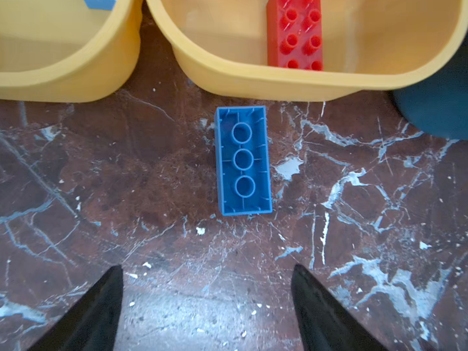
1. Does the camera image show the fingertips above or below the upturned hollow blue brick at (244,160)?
Below.
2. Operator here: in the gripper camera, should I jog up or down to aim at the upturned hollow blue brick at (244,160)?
Up.
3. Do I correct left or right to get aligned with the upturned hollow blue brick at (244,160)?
Right.
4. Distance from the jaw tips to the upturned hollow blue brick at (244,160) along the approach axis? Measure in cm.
Approximately 6.5 cm.
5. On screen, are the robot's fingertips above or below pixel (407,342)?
Above.
